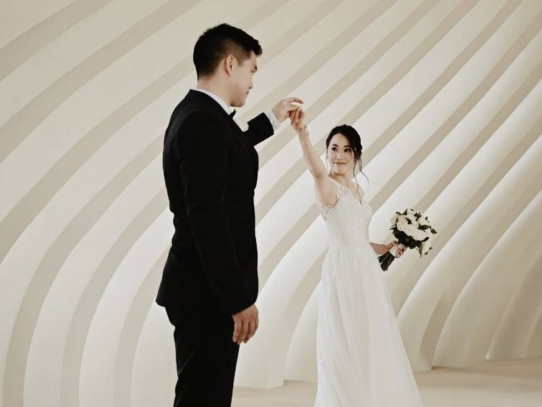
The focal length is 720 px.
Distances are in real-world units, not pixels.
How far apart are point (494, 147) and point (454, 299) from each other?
7.74 feet

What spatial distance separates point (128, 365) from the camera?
20.7ft

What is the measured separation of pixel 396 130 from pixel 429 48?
37.9 inches

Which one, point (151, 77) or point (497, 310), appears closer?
point (151, 77)

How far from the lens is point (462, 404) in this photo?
7264 millimetres

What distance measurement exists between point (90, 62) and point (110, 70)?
393 mm

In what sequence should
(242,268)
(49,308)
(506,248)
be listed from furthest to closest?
(506,248)
(49,308)
(242,268)

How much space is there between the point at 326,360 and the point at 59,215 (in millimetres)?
2273

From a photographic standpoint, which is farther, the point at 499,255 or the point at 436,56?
the point at 499,255

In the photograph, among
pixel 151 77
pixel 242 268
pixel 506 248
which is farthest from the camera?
pixel 506 248

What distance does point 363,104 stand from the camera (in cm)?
668

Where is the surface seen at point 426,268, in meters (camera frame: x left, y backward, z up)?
(-1.98, -9.12, -0.82)

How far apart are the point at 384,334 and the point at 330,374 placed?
49 centimetres

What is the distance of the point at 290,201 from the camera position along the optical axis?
7.89m

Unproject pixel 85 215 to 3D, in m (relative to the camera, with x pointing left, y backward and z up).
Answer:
(1.39, -5.40, -0.09)

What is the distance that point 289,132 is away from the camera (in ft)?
21.6

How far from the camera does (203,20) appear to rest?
17.0 ft

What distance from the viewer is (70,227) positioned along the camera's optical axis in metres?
5.40

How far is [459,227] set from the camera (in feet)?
28.0

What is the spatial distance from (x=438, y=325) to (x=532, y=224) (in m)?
1.86

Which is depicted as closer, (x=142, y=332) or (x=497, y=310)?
(x=142, y=332)

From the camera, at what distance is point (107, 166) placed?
5.47 metres

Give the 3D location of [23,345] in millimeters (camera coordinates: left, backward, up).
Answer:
(1839, -5334, -1054)
